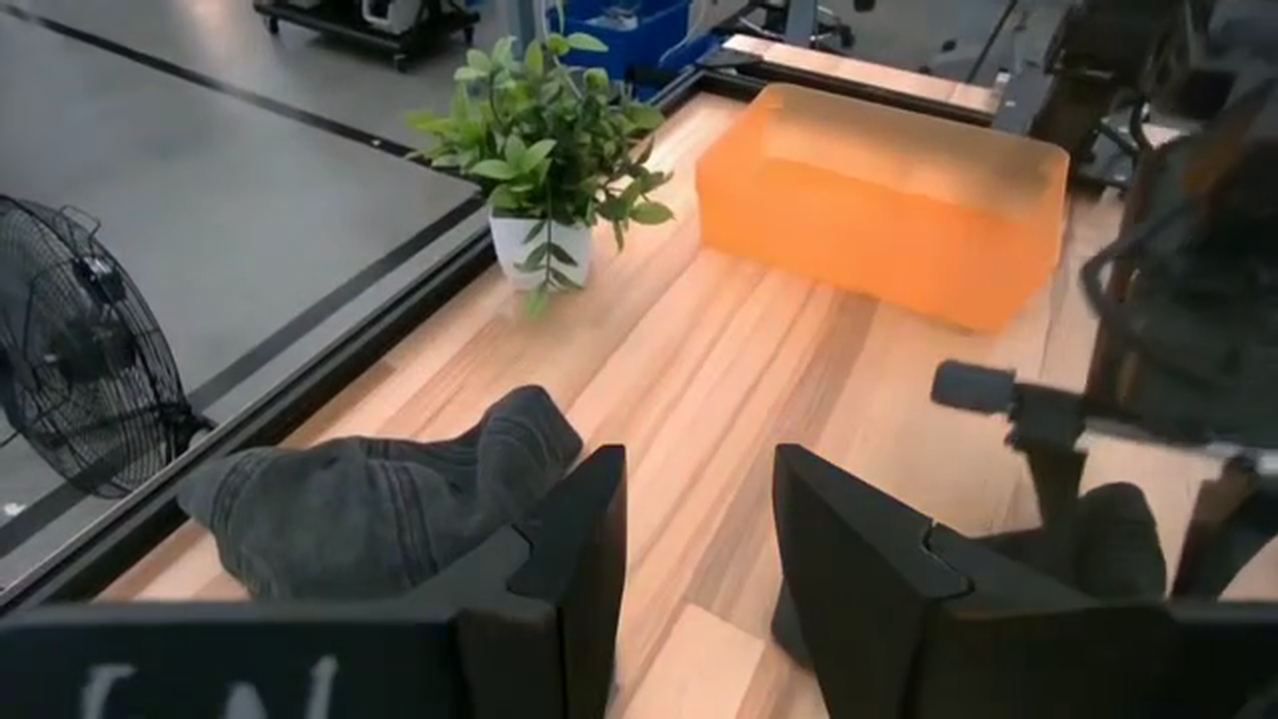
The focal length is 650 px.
Operator: Give the position of the grey hat in the camera frame (x right, y down, z forward), in m.
Robot: (-0.130, 0.066, 0.278)
